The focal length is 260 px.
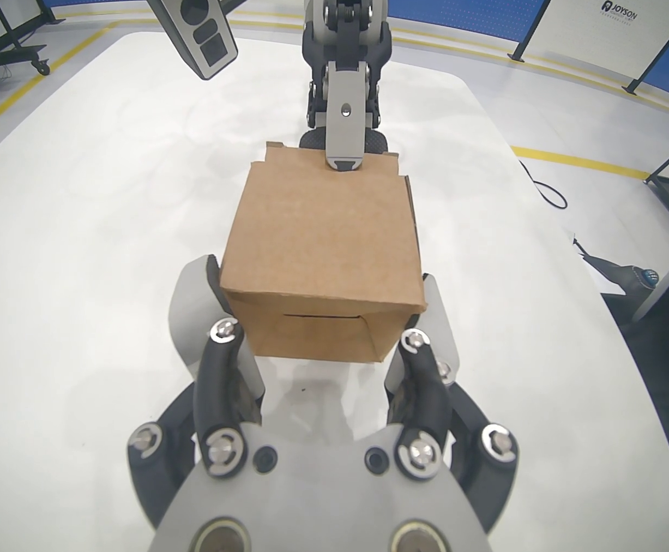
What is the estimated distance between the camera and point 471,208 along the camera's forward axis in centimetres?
26.9

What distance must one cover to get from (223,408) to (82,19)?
388.0cm

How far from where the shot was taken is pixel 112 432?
12.5cm

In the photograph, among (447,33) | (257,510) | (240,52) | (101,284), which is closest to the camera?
(257,510)

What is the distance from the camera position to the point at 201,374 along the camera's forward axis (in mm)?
72

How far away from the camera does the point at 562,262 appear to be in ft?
0.81

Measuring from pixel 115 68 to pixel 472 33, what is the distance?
10.952 feet

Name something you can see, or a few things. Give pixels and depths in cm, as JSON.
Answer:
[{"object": "brown cardboard carton", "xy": [323, 240], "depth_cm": 10.7}]

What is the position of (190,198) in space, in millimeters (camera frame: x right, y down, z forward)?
(-124, -67, 217)

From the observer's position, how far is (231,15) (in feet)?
7.11

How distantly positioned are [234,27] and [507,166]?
2.85m

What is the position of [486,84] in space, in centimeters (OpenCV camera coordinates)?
(119.8, -151.0, 200.6)

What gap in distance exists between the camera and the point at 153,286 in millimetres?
171

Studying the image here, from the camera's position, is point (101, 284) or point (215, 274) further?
point (101, 284)

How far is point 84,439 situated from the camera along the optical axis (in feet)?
0.39

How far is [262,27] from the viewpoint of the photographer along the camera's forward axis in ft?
6.93

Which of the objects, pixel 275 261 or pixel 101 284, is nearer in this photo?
pixel 275 261

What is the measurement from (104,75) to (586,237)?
174.2cm
